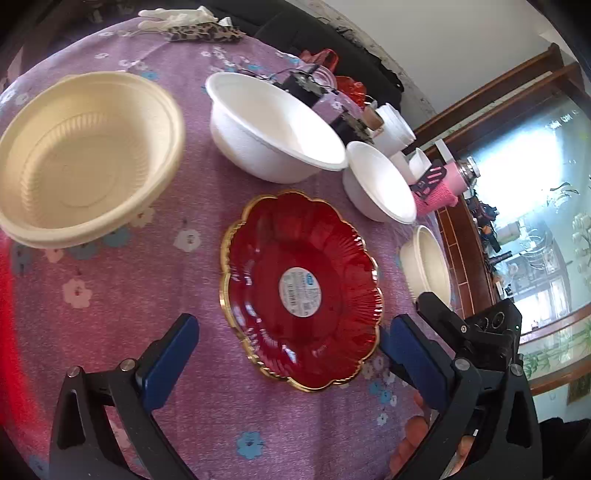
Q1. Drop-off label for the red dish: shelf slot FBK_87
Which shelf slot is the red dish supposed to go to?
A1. The red dish should go to shelf slot FBK_87.

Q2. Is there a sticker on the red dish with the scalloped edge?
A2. Yes, there is

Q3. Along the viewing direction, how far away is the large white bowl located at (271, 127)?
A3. 23.3 centimetres

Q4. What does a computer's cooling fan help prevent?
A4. Overheating

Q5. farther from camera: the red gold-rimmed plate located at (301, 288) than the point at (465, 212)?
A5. no

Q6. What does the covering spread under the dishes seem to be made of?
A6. Fabric

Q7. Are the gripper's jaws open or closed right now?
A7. They are open

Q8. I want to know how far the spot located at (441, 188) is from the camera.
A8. 37.5 centimetres

